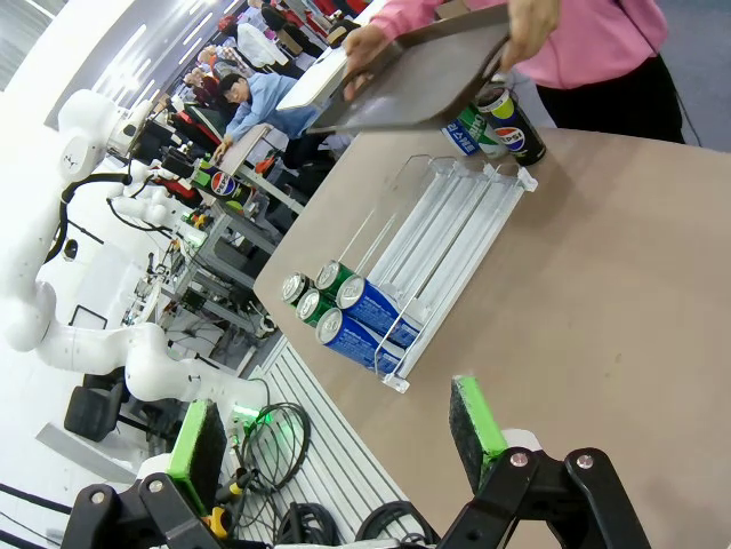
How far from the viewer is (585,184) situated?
0.524 metres

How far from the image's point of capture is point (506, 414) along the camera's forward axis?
1.494 ft

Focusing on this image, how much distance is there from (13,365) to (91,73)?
305.7 cm

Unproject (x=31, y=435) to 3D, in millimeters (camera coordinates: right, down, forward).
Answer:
(-2519, 1131, 2236)

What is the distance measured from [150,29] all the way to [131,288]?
3081mm

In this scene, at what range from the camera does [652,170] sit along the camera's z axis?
447mm

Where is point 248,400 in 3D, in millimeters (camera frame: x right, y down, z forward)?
(-312, 308, 1043)

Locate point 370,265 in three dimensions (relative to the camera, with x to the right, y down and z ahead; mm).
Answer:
(9, -36, 802)

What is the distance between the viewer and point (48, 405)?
2.551 meters

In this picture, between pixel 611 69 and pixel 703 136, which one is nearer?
pixel 611 69

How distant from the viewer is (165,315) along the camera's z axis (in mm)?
3214

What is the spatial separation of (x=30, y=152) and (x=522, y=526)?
4369 mm

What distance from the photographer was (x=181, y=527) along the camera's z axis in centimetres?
7.3

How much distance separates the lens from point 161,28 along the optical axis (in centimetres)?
357.3

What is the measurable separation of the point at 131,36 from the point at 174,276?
3.048 meters

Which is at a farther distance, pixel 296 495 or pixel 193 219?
pixel 193 219

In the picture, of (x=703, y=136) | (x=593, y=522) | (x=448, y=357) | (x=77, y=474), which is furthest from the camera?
(x=77, y=474)

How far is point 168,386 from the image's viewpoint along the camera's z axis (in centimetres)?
90.7

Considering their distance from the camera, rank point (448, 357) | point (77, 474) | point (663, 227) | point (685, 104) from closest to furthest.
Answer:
point (663, 227), point (448, 357), point (685, 104), point (77, 474)

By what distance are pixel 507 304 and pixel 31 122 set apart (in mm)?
4480

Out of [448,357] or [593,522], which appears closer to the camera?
[593,522]

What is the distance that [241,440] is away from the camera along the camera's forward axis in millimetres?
1013

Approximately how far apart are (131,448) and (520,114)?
3772mm
